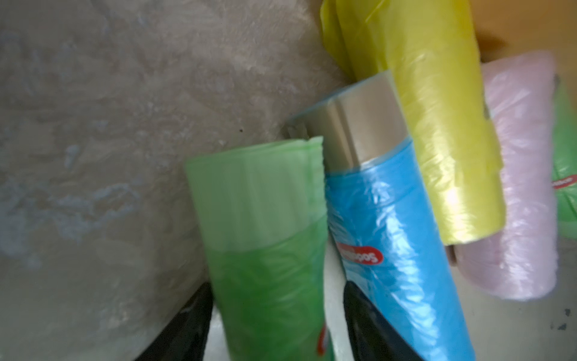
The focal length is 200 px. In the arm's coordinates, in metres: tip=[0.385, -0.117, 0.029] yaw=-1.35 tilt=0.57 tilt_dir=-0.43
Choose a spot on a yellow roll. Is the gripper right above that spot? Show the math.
Yellow roll: pixel (413, 38)
Going straight down, the gripper lands at: (273, 280)
Gap right in the picture ≈ 0.046 m
Gap up in the picture ≈ 0.101 m
Picture right, in the arm's axes = (cos(yaw), sin(yaw)) = (cos(-1.35), sin(-1.35)) = (0.219, -0.976)
Picture up, in the arm's axes = (-sin(yaw), cos(yaw)) = (0.976, 0.219)
Move = gap right × picture right + gap up × picture up = 0.046 × (0.219, -0.976) + 0.101 × (0.976, 0.219) = (0.109, -0.023) m
New position = tip + move = (0.385, -0.117) + (0.109, -0.023) = (0.494, -0.140) m
Length of the move = √(0.109² + (-0.023)²) = 0.111 m
Lined up (within 0.02 m)? 0.111 ≥ 0.02, so no
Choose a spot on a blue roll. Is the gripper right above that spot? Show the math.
Blue roll: pixel (381, 220)
Going straight down, the gripper lands at: (273, 280)
Gap right in the picture ≈ 0.030 m
Gap up in the picture ≈ 0.034 m
Picture right, in the arm's axes = (cos(yaw), sin(yaw)) = (cos(-1.35), sin(-1.35)) = (0.219, -0.976)
Picture up, in the arm's axes = (-sin(yaw), cos(yaw)) = (0.976, 0.219)
Move = gap right × picture right + gap up × picture up = 0.030 × (0.219, -0.976) + 0.034 × (0.976, 0.219) = (0.040, -0.022) m
New position = tip + move = (0.385, -0.117) + (0.040, -0.022) = (0.425, -0.139) m
Length of the move = √(0.040² + (-0.022)²) = 0.046 m
Lined up (within 0.02 m)? 0.046 ≥ 0.02, so no
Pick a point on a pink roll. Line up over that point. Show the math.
Pink roll: pixel (509, 262)
Going straight down, the gripper lands at: (273, 280)
Gap right in the picture ≈ 0.136 m
Gap up in the picture ≈ 0.000 m
Picture right, in the arm's axes = (cos(yaw), sin(yaw)) = (cos(-1.35), sin(-1.35)) = (0.219, -0.976)
Picture up, in the arm's axes = (-sin(yaw), cos(yaw)) = (0.976, 0.219)
Move = gap right × picture right + gap up × picture up = 0.136 × (0.219, -0.976) + 0.000 × (0.976, 0.219) = (0.030, -0.133) m
New position = tip + move = (0.385, -0.117) + (0.030, -0.133) = (0.415, -0.250) m
Length of the move = √(0.030² + (-0.133)²) = 0.136 m
Already lined up (within 0.02 m)? 0.136 ≥ 0.02, so no
